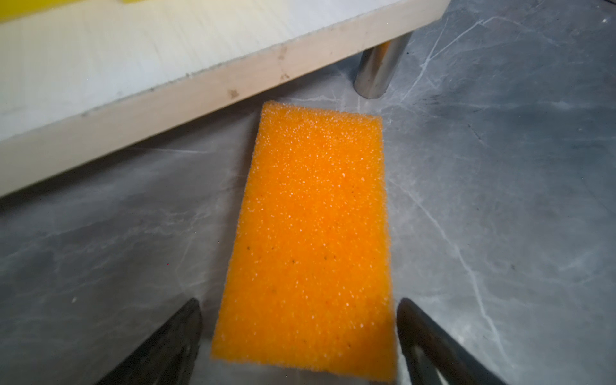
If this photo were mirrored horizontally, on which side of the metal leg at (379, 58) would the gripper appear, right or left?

right

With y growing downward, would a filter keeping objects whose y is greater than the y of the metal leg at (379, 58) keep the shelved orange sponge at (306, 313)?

yes

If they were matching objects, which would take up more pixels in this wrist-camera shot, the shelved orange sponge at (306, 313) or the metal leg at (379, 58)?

the shelved orange sponge

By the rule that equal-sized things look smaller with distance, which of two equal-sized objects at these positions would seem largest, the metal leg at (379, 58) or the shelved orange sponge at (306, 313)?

the shelved orange sponge

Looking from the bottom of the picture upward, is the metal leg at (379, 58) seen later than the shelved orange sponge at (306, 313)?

yes

